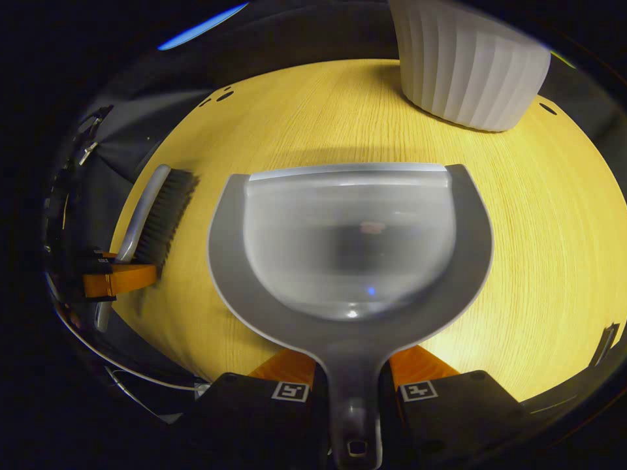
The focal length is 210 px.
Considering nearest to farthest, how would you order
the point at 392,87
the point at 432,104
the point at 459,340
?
the point at 459,340 → the point at 432,104 → the point at 392,87

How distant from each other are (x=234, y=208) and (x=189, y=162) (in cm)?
20.5

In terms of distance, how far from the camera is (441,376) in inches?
2.38

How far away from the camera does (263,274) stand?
161 millimetres

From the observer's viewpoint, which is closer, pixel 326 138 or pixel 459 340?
pixel 459 340

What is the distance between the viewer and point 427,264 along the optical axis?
0.439 feet

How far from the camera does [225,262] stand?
146mm

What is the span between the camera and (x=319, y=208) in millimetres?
166

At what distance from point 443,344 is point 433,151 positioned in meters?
0.203

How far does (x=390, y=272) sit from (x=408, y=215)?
0.052m

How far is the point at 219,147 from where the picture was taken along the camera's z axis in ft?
0.868

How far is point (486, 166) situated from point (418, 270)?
15.0 cm

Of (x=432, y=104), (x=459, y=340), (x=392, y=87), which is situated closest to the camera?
(x=459, y=340)

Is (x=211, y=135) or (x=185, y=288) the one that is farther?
(x=211, y=135)

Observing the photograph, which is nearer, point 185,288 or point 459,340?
point 459,340

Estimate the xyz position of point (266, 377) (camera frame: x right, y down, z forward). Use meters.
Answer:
(-0.027, 0.078, 0.078)

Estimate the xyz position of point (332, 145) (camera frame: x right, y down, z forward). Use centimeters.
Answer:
(1.6, -10.9, 20.4)

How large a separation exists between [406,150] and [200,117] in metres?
0.462

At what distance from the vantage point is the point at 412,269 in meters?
0.136

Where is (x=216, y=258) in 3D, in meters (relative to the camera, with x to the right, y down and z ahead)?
(-0.072, 0.019, 0.140)

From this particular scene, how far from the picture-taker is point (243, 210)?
179mm

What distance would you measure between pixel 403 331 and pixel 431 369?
3.6 cm

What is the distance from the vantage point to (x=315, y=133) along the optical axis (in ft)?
0.718
